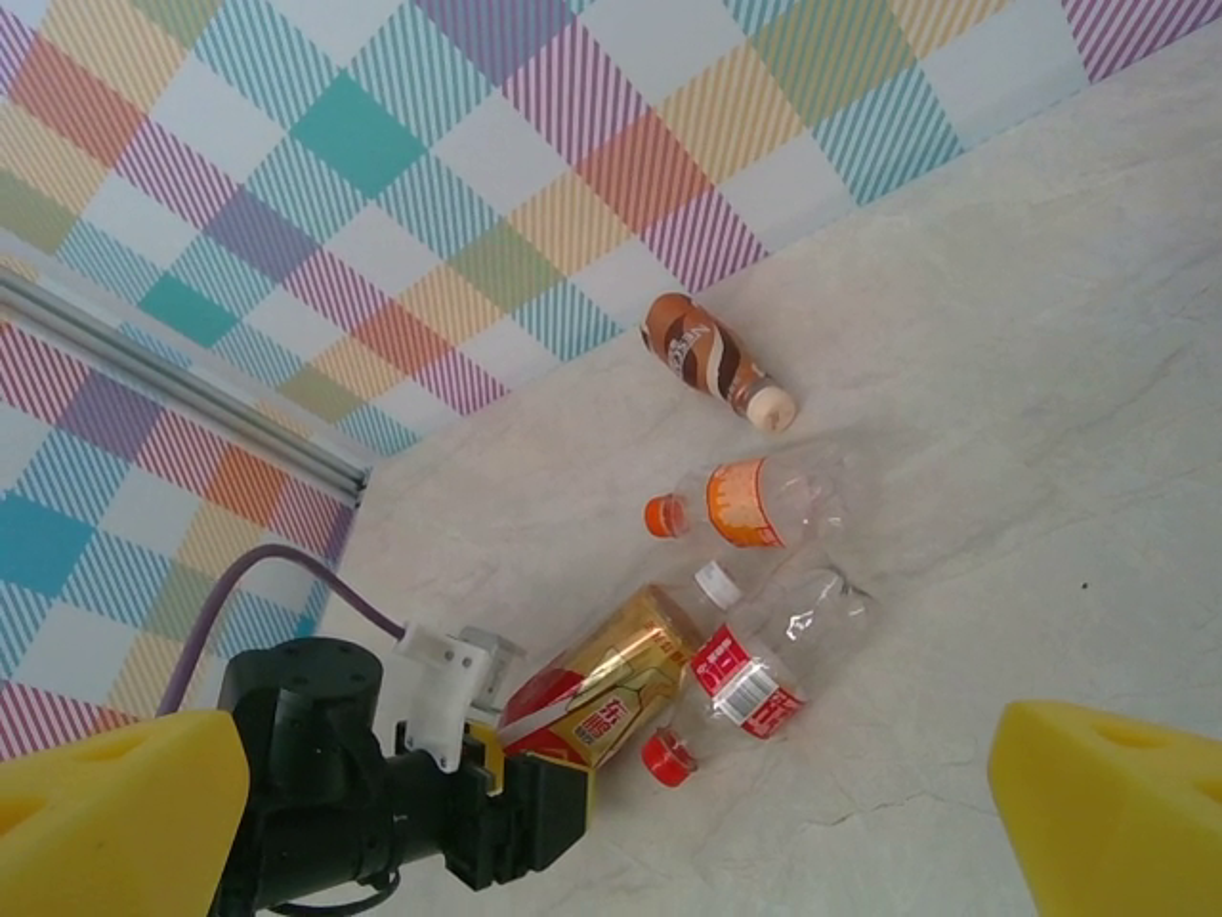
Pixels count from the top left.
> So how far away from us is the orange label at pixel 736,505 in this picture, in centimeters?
47 centimeters
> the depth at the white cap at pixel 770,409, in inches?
21 inches
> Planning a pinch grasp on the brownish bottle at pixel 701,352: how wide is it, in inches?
2 inches
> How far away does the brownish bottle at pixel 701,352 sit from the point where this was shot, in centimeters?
57 centimeters
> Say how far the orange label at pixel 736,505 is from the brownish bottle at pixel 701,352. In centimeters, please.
15 centimeters
